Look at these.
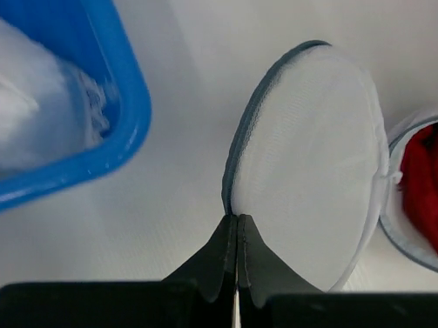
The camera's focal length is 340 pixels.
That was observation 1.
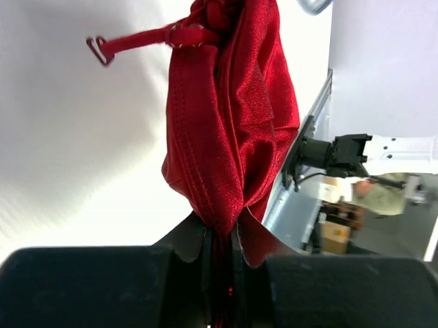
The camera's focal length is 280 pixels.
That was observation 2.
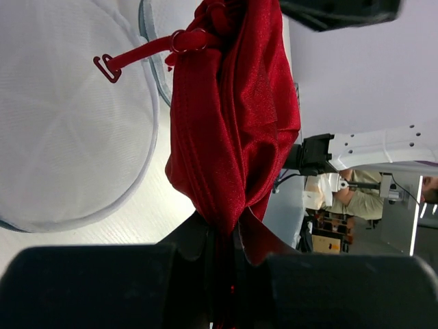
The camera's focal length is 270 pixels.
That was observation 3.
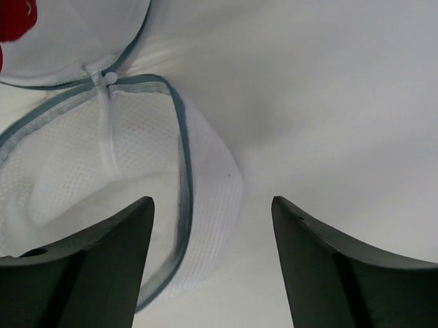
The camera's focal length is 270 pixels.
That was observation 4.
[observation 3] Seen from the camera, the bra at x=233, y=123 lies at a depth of 10.3 centimetres.
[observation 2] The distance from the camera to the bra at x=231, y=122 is 10.0 centimetres.
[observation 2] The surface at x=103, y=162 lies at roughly 18.1 centimetres from the camera.
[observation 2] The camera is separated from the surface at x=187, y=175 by 9.7 centimetres.
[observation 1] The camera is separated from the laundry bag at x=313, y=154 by 18.4 centimetres.
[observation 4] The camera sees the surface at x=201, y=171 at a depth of 23.2 centimetres.
